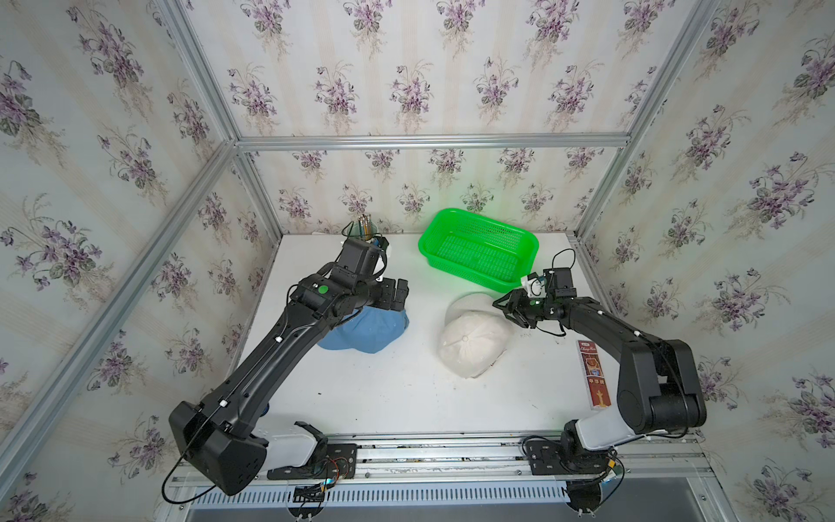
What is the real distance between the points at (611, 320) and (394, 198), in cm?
80.2
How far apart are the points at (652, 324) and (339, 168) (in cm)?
108.1
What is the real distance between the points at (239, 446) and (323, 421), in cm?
52.2
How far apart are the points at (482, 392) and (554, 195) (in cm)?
74.2
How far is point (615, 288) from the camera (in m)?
1.091
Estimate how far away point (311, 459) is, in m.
0.641
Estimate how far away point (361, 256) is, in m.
0.539
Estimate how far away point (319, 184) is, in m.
1.109
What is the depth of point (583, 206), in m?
1.192
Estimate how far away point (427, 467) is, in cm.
73.9
